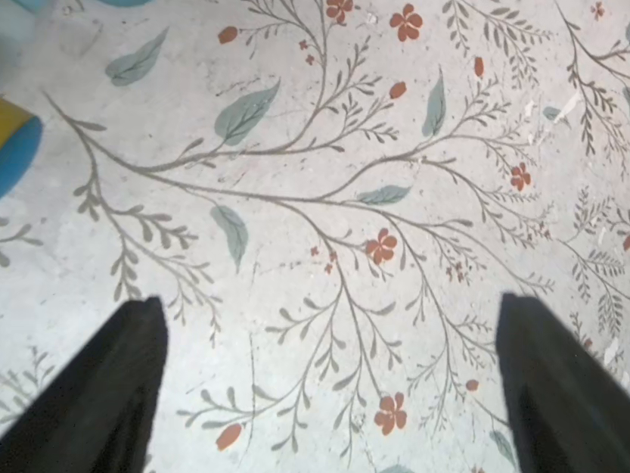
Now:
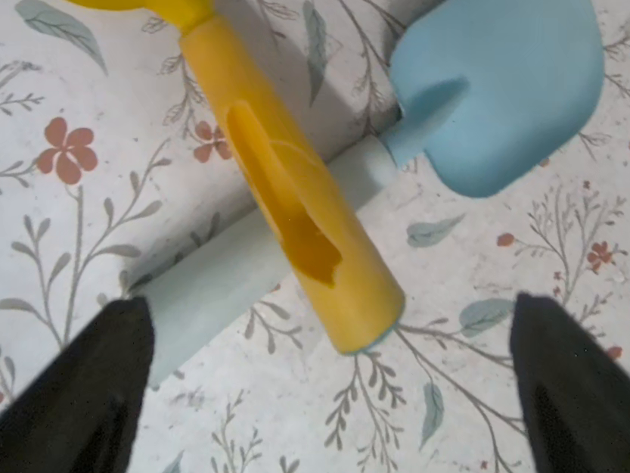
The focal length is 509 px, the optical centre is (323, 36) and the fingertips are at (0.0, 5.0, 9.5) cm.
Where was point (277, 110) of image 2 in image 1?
out of view
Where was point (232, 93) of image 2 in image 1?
out of view
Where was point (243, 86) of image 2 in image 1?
out of view
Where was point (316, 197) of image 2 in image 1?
out of view
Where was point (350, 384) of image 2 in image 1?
[123, 250]
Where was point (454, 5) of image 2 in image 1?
out of view
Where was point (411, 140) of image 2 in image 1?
out of view
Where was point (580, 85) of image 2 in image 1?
out of view
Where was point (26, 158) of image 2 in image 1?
out of view
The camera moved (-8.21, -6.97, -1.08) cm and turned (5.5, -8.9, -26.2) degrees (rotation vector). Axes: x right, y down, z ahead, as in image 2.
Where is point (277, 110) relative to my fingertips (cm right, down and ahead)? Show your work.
In image 1: out of view, so can't triangulate
Depth by eye: about 15.0 cm
Right of the camera = (x - centre x) * depth / focal length = (277 - 323) * 15.0 / 509 = -1.4 cm
Down from the camera = (y - centre y) * depth / focal length = (110 - 36) * 15.0 / 509 = 2.2 cm
Offset = (right, down, depth) - fingertips = (-1.4, 2.2, 15.0) - (0.0, 5.0, 9.5) = (-1.4, -2.8, 5.5) cm
Is that point where the fingertips would close? no
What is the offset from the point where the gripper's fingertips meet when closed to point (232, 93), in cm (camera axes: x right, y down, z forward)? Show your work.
In image 1: out of view, so can't triangulate
Depth by eye: about 14.9 cm
Right of the camera = (x - centre x) * depth / focal length = (232 - 323) * 14.9 / 509 = -2.7 cm
Down from the camera = (y - centre y) * depth / focal length = (93 - 36) * 14.9 / 509 = 1.7 cm
Offset = (right, down, depth) - fingertips = (-2.7, 1.7, 14.9) - (0.0, 5.0, 9.5) = (-2.7, -3.3, 5.4) cm
Is that point where the fingertips would close? no
